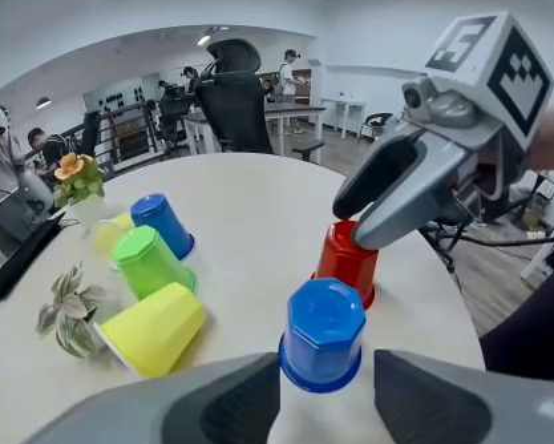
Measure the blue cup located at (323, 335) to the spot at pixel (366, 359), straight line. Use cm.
9.1cm

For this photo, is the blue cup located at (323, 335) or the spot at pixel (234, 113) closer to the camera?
the blue cup located at (323, 335)

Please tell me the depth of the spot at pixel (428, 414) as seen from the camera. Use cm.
4.2cm

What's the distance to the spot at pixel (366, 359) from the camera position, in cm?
13.9cm

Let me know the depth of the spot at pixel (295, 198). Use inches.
15.0in

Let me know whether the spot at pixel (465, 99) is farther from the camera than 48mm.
yep

